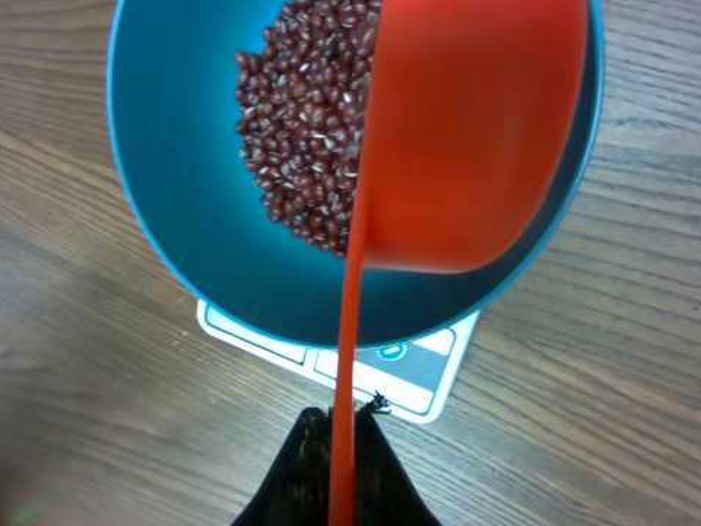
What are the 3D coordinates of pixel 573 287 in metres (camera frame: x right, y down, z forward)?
(0.109, 0.012, 0.232)

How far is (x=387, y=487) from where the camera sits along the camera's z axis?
63mm

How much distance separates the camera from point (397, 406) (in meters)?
0.26

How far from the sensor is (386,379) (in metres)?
0.25

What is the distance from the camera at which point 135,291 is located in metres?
0.32

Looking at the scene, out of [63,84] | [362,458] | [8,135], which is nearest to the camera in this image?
[362,458]

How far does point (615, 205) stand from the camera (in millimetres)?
220

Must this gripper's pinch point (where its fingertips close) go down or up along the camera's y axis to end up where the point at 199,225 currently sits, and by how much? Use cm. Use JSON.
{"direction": "up", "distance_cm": 5.0}

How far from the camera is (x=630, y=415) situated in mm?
235

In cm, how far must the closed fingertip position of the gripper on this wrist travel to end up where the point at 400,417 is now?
17.4

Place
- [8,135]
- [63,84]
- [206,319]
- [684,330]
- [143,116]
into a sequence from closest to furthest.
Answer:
[143,116] → [684,330] → [206,319] → [63,84] → [8,135]

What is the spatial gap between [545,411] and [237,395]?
185 mm

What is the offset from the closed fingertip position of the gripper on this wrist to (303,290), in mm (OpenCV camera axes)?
(-19, -23, 102)

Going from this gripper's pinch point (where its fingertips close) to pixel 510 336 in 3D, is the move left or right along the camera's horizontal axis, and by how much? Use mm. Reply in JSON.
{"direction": "right", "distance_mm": 84}

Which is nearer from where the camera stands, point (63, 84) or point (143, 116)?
point (143, 116)

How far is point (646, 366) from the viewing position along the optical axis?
0.23 metres

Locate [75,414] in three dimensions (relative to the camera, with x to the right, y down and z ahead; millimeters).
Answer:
(-209, 115, 356)

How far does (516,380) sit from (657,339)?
6.9cm

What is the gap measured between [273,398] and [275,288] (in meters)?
0.13

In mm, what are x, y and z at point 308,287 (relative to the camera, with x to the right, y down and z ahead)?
(-18, 10, 200)

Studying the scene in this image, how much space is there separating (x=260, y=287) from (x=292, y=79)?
0.09 meters

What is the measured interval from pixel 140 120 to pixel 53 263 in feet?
0.68

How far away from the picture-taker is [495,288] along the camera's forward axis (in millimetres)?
143

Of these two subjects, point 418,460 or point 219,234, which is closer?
point 219,234

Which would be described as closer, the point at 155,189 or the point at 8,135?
the point at 155,189

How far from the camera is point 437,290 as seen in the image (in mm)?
172

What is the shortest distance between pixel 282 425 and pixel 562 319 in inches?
7.01
